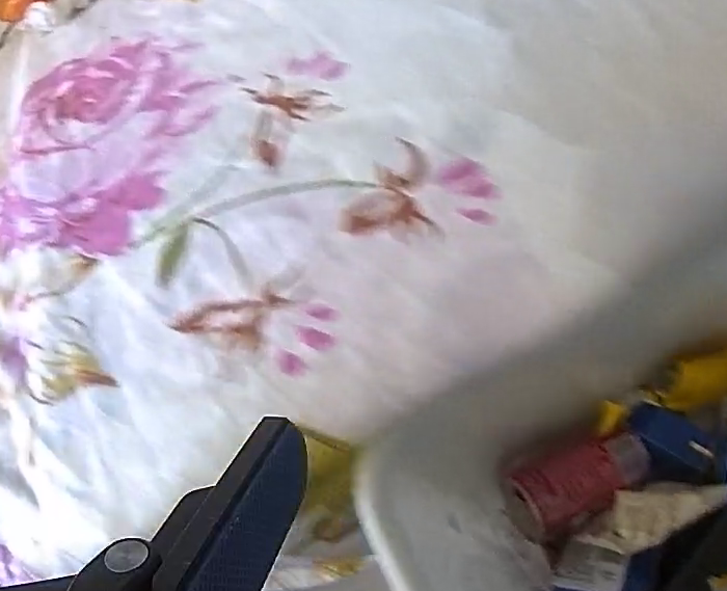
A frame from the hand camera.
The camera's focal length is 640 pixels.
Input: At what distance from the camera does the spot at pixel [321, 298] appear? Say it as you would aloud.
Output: Twenty-one centimetres
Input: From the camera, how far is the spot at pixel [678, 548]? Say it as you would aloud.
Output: Thirty-two centimetres
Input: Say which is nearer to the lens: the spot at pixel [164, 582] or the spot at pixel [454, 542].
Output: The spot at pixel [164, 582]
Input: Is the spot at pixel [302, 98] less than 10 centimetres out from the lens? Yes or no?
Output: No
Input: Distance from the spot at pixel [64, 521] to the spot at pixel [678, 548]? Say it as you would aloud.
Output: Thirty-three centimetres
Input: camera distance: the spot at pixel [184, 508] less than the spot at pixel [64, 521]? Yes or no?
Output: Yes
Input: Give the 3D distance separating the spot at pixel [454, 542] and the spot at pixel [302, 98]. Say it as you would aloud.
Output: Twenty-one centimetres
